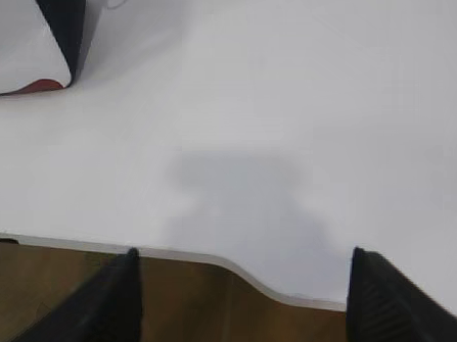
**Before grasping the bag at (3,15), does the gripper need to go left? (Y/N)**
Y

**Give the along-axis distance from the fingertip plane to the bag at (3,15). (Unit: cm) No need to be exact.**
About 30 centimetres.

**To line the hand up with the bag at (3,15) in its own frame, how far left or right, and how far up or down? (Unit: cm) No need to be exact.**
17 centimetres to the left and 3 centimetres up.

